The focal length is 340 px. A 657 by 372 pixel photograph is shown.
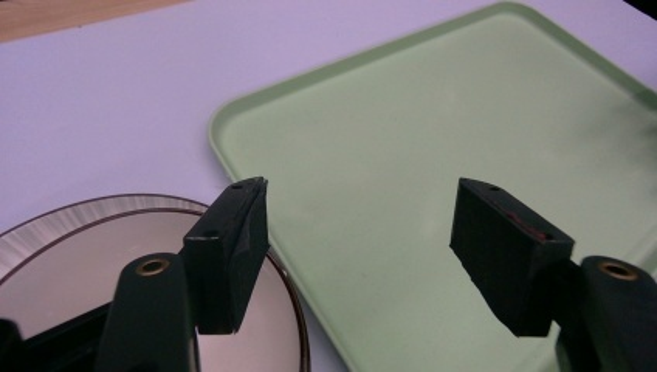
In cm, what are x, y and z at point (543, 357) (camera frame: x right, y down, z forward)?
(16.1, 12.9, 25.1)

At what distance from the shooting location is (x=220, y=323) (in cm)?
7.4

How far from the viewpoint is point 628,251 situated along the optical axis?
296mm

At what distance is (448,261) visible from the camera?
28.4 centimetres

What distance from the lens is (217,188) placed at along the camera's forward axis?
0.28 m

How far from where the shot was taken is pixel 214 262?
0.228 ft

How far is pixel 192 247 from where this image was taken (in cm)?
6.9

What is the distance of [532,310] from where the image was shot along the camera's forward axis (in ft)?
0.24

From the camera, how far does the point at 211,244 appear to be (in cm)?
6.9

